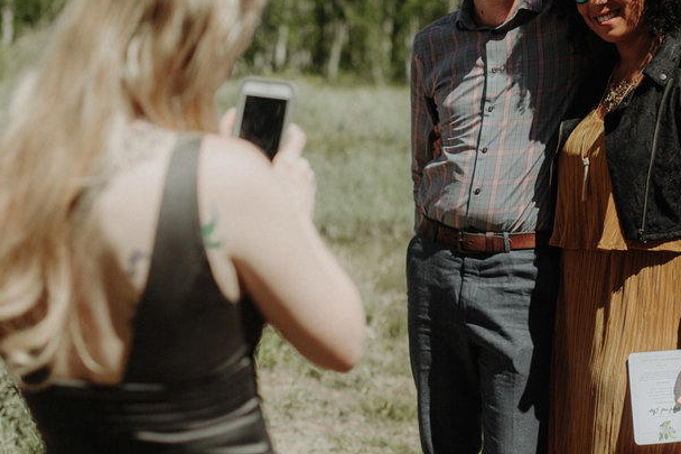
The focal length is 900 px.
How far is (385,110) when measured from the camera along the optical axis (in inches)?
837

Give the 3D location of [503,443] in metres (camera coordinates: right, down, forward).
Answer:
(0.50, 0.66, 2.79)

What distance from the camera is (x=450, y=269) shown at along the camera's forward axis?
285 centimetres

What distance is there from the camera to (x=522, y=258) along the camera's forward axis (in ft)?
9.01

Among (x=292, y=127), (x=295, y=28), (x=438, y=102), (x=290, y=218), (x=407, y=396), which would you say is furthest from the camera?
(x=295, y=28)

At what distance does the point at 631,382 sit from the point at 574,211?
1.66ft

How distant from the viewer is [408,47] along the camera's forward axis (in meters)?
39.2

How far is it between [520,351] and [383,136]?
48.1 ft

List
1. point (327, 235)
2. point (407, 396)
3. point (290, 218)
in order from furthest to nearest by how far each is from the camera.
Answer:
point (327, 235) > point (407, 396) > point (290, 218)

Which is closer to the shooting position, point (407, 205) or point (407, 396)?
point (407, 396)

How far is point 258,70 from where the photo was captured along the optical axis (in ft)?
119

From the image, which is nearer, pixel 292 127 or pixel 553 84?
pixel 292 127

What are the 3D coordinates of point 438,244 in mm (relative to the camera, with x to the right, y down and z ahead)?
(319, 58, 2921)

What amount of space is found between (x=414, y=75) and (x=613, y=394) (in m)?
1.26

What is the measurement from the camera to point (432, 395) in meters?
2.99

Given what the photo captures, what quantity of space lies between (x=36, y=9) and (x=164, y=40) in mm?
43098

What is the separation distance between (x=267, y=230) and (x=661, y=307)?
1.57 meters

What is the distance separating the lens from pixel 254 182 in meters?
1.26

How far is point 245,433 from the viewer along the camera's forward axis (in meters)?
1.46

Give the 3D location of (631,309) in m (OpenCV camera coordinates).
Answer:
(0.81, 0.23, 2.49)

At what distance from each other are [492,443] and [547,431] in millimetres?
180

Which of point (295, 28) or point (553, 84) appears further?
point (295, 28)

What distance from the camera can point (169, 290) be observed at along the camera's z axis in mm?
1284
